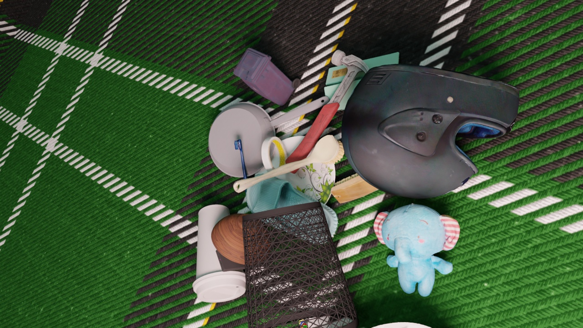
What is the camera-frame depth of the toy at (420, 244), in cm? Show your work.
Edges: (422, 204), (422, 296)
Physical size across the view: about 18.1 cm
Size in pixels = 296 - 204 = 92 px
Focal length: about 420 px
Depth = focal length * physical size / size in pixels = 420 * 18.1 / 92 = 82.6 cm
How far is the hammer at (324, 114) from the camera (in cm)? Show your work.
Edges: (359, 58), (285, 162)
Physical size across the view: about 30.7 cm
Size in pixels = sqrt((359 - 285)^2 + (162 - 58)^2) = 128 px
Depth = focal length * physical size / size in pixels = 420 * 30.7 / 128 = 100.7 cm
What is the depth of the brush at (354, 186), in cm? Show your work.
Edges: (331, 192), (377, 188)
Physical size across the view: about 10.5 cm
Size in pixels = sqrt((377 - 331)^2 + (192 - 188)^2) = 46 px
Depth = focal length * physical size / size in pixels = 420 * 10.5 / 46 = 95.9 cm
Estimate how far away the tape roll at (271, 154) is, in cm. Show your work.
Edges: (273, 136), (273, 168)
Physical size across the view: about 7.9 cm
Size in pixels = 168 - 136 = 32 px
Depth = focal length * physical size / size in pixels = 420 * 7.9 / 32 = 103.7 cm
